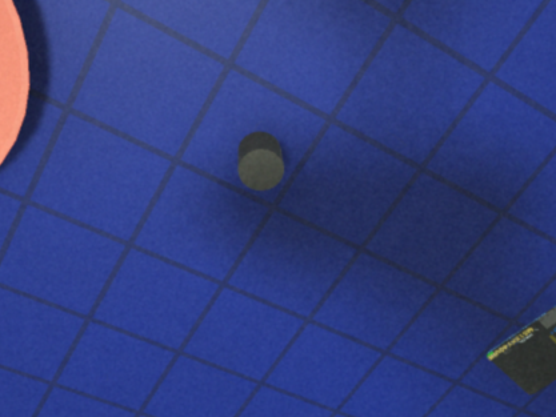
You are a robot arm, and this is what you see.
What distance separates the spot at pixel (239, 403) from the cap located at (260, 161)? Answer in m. 0.184
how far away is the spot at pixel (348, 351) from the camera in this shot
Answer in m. 0.390
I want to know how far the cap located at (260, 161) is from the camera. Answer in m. 0.298
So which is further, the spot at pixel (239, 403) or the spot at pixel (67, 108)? spot at pixel (239, 403)
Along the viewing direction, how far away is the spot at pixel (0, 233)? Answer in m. 0.334
